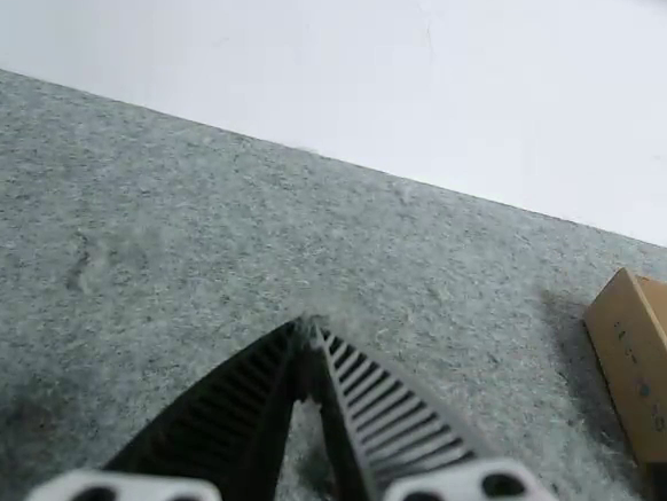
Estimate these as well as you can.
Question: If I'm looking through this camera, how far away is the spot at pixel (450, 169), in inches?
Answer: 18.7

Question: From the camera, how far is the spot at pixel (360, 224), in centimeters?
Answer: 39.3

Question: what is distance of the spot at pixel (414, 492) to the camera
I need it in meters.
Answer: 0.073

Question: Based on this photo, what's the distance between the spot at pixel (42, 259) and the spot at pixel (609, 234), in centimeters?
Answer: 48.9

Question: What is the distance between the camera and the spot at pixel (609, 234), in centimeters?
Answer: 51.3

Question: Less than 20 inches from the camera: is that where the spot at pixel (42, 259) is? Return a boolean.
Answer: true

